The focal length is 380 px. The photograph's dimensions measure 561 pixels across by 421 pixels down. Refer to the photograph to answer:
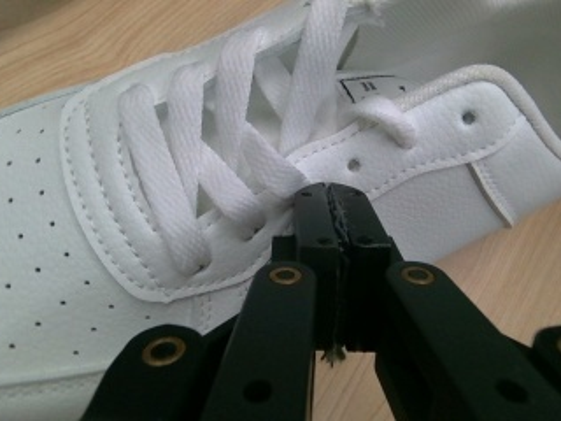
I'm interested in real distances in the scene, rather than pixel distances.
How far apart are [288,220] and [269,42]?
2.04 inches

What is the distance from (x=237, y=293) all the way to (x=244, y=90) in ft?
0.21

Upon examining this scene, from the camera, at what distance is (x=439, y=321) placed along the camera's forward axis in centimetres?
6.0

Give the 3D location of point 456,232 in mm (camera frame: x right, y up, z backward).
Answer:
(63, -8, -134)

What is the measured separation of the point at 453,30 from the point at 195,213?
0.10 m

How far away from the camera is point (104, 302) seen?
0.385ft

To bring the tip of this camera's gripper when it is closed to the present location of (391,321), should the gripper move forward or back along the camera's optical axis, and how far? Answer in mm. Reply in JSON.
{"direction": "back", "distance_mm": 35}

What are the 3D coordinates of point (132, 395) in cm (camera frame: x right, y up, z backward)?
(-2.0, -2.5, -5.1)

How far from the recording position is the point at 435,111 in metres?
0.11

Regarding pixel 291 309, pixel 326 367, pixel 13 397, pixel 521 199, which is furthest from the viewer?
pixel 326 367

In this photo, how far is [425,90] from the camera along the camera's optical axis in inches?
4.21

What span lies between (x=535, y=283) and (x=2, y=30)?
0.903 ft

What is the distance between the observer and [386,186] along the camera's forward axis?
0.385ft

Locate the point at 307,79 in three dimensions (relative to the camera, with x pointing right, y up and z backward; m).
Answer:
(0.008, 0.038, -0.110)

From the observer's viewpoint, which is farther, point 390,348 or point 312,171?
point 312,171

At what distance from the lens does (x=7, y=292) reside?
0.377 ft

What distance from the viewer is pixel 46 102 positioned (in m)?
0.14

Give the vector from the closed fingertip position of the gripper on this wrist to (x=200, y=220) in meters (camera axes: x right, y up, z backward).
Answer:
(-0.036, -0.001, -0.003)

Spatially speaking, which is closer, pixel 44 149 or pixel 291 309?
pixel 291 309

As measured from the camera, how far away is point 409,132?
4.19 inches

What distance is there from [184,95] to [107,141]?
2.9 cm

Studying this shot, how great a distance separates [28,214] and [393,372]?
0.11 m

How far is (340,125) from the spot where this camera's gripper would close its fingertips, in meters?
0.03

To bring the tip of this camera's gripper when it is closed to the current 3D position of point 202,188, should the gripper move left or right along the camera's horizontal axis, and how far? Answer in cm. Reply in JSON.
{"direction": "left", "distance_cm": 3.6}

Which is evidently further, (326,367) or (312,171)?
(326,367)

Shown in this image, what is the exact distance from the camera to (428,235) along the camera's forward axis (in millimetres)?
133

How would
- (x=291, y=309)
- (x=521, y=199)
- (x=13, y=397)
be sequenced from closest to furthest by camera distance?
(x=291, y=309)
(x=13, y=397)
(x=521, y=199)
